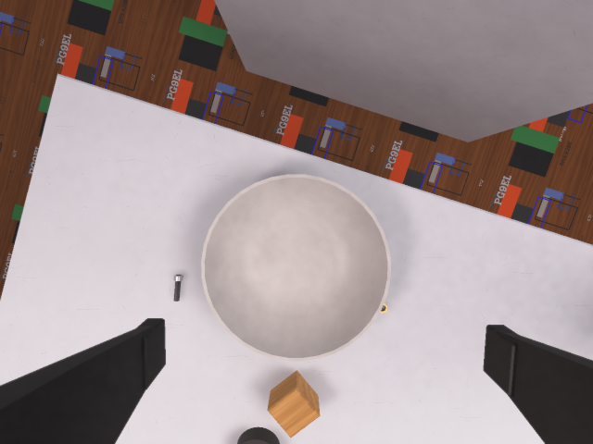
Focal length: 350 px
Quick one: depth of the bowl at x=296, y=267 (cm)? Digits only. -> 35.1
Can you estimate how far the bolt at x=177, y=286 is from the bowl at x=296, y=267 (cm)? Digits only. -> 12.2
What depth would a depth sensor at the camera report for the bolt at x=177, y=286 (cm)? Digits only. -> 35.1
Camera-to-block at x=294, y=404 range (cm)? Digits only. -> 32.9
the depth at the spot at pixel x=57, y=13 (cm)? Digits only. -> 105.9
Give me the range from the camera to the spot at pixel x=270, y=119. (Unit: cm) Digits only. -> 107.3
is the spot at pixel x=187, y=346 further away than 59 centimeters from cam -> No.
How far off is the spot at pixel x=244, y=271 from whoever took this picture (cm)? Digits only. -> 34.6
